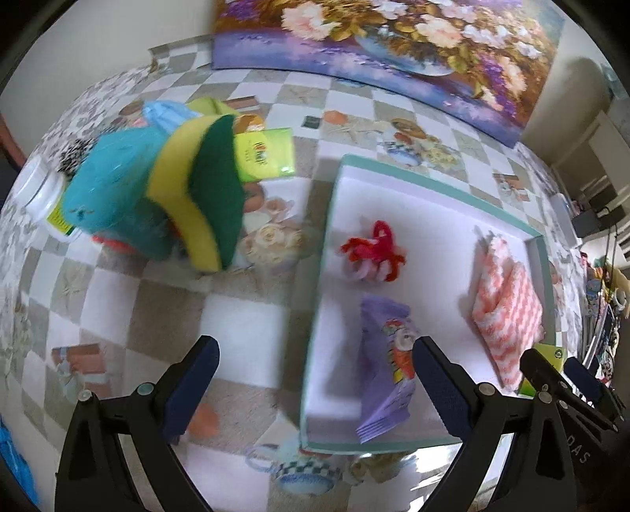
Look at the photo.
Please compare the yellow-and-green sponge @ (x=204, y=189) and the folded pink-and-white zigzag cloth @ (x=508, y=311) and say which is nearer to the camera. The yellow-and-green sponge, I think.
Which of the purple snack packet @ (x=388, y=366) or point (x=257, y=326) is the shorter distance from the camera? I'd say the purple snack packet @ (x=388, y=366).
which is deeper the teal plush @ (x=114, y=197) or the red-and-white yarn toy @ (x=372, y=251) The red-and-white yarn toy is the farther one.
i need the depth for point (x=481, y=274)
Give it in centimeters. About 20.7 centimeters.
Is the separation between point (x=206, y=212) and the camera under 7.9 centimeters? no
